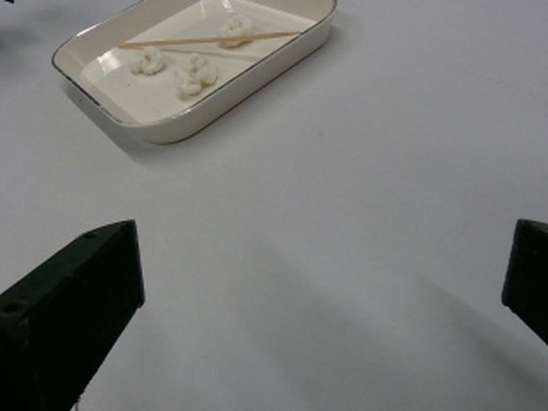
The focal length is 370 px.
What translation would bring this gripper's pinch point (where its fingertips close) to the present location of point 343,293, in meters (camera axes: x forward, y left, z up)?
(0.012, -0.010, -0.023)

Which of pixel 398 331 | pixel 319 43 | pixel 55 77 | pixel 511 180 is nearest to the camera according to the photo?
pixel 398 331

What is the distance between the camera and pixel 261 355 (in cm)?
11.6

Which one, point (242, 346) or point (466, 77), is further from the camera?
point (466, 77)

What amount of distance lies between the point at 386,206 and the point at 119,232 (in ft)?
0.322

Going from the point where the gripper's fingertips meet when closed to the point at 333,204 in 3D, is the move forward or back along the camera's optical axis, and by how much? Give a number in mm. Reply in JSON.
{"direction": "forward", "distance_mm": 36}

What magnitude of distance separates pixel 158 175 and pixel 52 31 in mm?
249

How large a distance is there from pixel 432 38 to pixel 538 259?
17.4 cm

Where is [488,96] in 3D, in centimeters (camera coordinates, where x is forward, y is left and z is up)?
(16.8, -10.0, 5.0)

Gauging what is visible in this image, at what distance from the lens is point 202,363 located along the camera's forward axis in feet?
0.389

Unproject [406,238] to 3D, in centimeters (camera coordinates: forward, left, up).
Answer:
(13.1, -4.7, -1.2)

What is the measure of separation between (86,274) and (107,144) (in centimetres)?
15.6

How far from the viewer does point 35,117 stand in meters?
0.242

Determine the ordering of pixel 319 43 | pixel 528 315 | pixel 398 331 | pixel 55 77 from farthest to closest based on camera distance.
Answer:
pixel 55 77 → pixel 319 43 → pixel 398 331 → pixel 528 315

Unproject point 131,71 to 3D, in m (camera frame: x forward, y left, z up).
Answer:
(0.249, 0.095, 0.089)

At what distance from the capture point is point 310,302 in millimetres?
124

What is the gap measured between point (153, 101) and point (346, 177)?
12.9 centimetres

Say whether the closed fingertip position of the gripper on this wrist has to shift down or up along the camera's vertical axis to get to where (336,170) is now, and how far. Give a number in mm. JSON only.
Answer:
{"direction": "up", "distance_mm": 21}

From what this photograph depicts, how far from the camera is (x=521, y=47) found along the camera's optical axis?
0.611 feet

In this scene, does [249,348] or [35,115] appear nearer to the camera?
[249,348]

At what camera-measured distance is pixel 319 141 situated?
0.173m

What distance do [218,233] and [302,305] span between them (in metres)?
0.047

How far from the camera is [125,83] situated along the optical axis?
9.49 inches

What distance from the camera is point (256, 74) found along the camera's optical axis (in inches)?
7.64

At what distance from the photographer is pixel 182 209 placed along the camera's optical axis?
164mm

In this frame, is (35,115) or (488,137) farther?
(35,115)

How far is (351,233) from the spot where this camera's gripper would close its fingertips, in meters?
0.031
